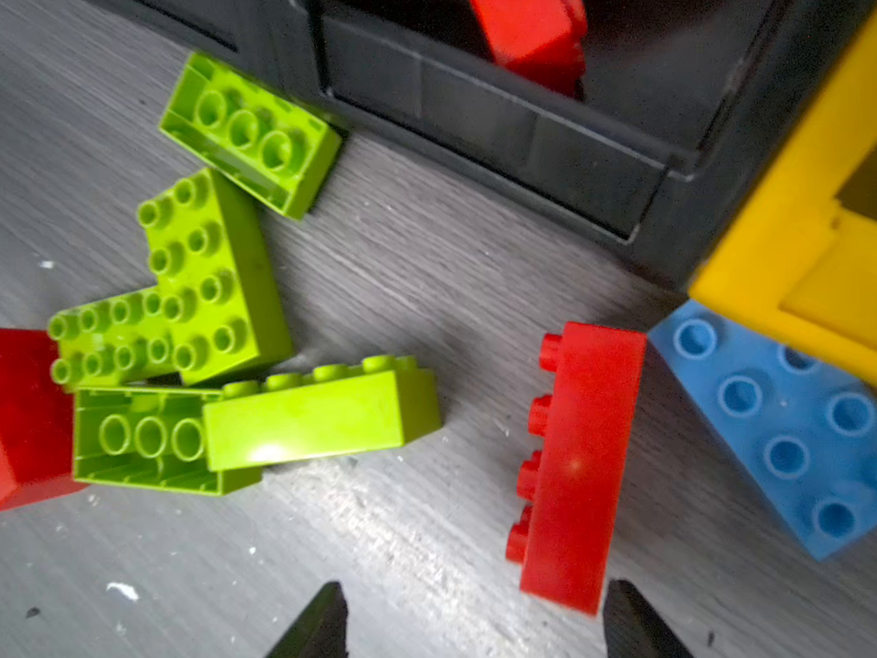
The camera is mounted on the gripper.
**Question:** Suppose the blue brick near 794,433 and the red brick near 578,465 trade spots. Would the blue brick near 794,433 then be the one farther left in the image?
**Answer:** Yes

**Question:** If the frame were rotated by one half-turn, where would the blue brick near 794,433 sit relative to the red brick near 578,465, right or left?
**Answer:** Left

